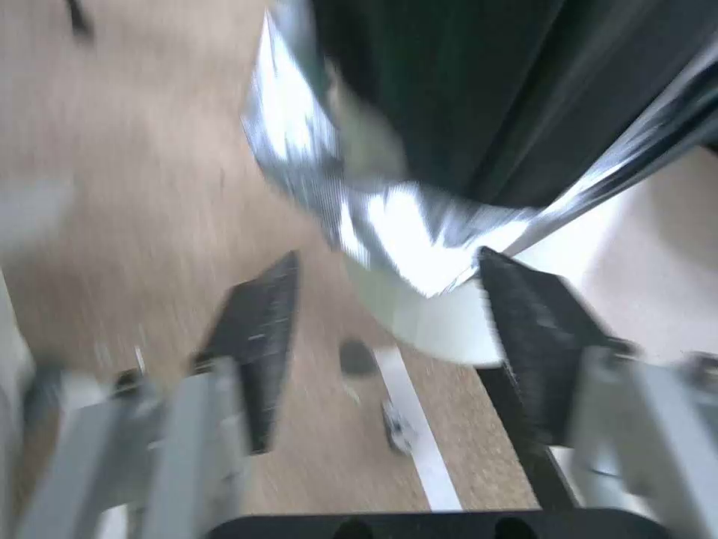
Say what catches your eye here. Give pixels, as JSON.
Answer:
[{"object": "cream-white trash bin", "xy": [431, 330]}, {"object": "crumpled film", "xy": [373, 210]}]

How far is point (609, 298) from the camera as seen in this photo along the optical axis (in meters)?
0.487
